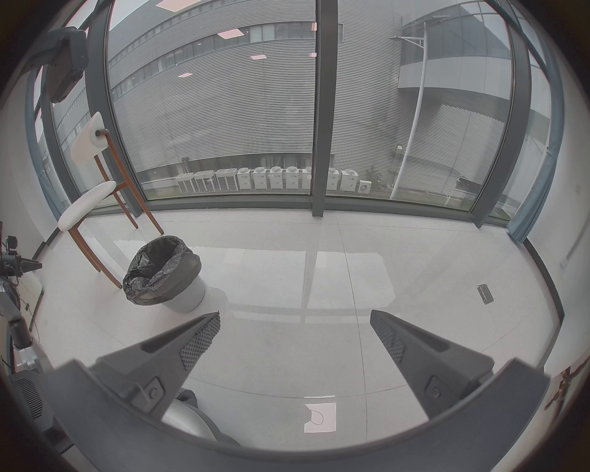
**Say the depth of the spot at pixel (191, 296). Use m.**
0.501 m

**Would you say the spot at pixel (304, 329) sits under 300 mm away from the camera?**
No

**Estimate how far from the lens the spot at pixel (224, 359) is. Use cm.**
41.4 cm

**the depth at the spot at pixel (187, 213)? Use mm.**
985 mm

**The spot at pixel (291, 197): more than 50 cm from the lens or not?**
Yes

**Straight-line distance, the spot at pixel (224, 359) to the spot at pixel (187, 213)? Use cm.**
95.1 cm

